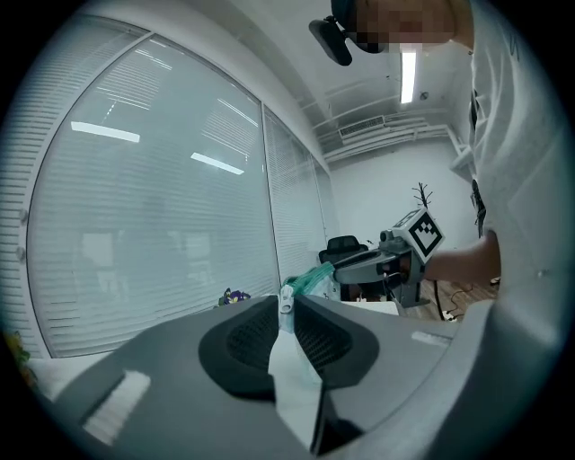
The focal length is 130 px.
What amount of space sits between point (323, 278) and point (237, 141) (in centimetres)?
86.5

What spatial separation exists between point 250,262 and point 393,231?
62.5 cm

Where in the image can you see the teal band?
(309, 278)

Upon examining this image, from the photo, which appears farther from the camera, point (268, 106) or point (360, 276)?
point (268, 106)

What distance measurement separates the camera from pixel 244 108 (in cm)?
78.8

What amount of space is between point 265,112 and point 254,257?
125.5 centimetres

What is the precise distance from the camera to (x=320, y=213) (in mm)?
1726

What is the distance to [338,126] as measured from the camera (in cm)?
236.0

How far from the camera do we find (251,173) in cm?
77.2

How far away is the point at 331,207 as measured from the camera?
237.5 cm

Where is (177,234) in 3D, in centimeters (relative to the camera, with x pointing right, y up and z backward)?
(-38.7, -2.1, -40.5)

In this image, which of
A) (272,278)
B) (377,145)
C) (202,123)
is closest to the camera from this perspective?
(202,123)

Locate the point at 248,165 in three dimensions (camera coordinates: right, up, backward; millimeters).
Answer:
(-231, 385, -761)

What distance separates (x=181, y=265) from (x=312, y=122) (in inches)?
122.23

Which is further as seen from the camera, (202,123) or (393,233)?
(202,123)

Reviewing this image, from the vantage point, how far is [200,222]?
49.0 centimetres

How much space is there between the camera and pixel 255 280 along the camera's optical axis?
0.682 meters

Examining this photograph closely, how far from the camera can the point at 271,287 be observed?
0.772m
